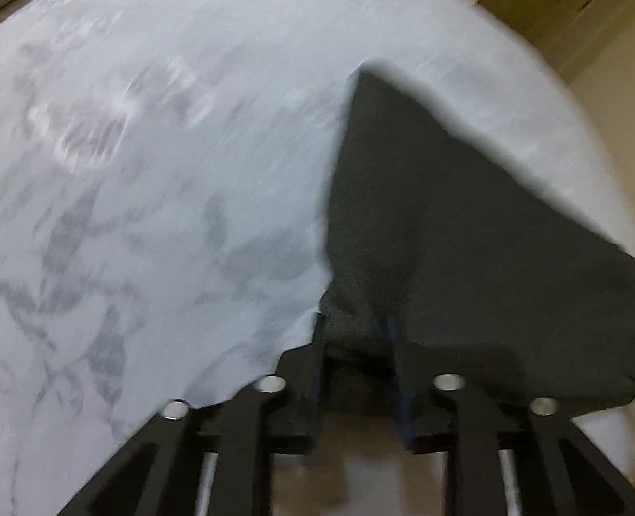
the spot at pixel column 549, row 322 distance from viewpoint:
16.0 cm
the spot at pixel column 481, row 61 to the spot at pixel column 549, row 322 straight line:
43.6 cm
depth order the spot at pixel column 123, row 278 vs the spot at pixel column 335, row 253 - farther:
The spot at pixel column 335, row 253
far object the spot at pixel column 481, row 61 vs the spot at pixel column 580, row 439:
The spot at pixel column 481, row 61
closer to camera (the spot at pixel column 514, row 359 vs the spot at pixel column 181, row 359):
The spot at pixel column 181, row 359
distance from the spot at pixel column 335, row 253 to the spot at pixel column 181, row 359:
7.8 cm
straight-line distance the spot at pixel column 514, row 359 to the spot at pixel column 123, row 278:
18.9 cm
